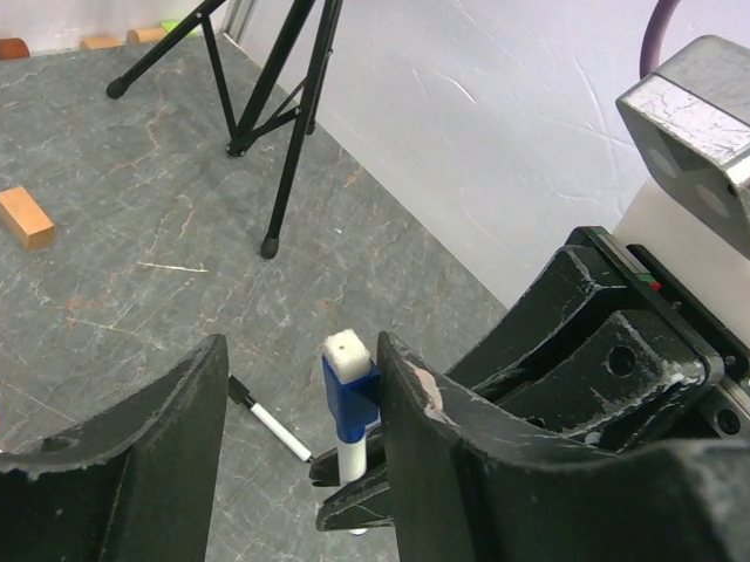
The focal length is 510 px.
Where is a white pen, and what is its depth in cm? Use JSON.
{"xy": [239, 392], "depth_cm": 44.5}
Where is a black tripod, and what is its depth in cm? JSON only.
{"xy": [243, 129], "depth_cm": 59.7}
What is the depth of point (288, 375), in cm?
49.2
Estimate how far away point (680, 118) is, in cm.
11.3
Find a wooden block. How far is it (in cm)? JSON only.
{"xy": [25, 219], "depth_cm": 42.9}
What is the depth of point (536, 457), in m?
0.063
